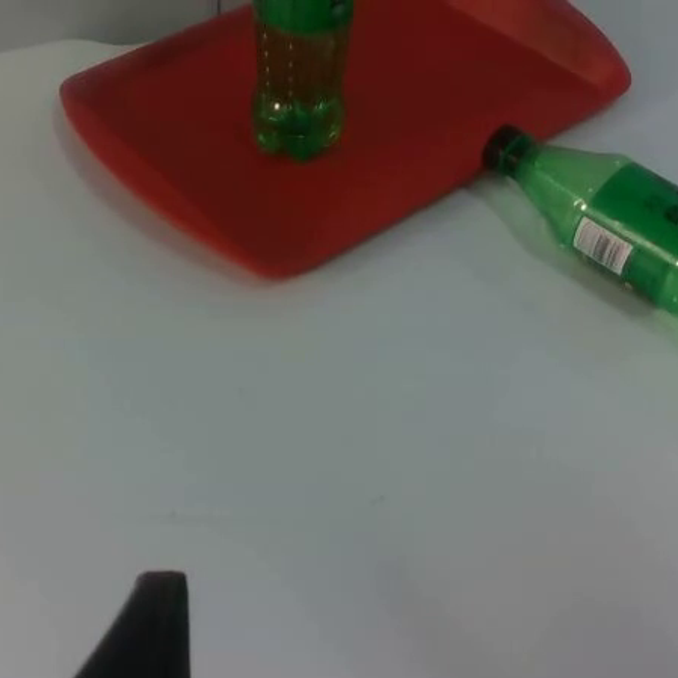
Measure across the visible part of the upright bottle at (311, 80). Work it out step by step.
True size: about 5.5 cm
Edges: (257, 80), (342, 80)
Size in pixels = 342 - 257 = 85 px
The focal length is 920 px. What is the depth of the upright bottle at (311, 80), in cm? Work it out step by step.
Distance from the camera = focal length * true size / size in pixels = 920 * 5.5 / 85 = 59.5 cm
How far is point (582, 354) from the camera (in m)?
0.526
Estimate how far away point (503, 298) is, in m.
0.554
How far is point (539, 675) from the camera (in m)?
0.406
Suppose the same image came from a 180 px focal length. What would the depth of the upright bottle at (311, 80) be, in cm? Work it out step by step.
Distance from the camera = focal length * true size / size in pixels = 180 * 5.5 / 85 = 11.6 cm
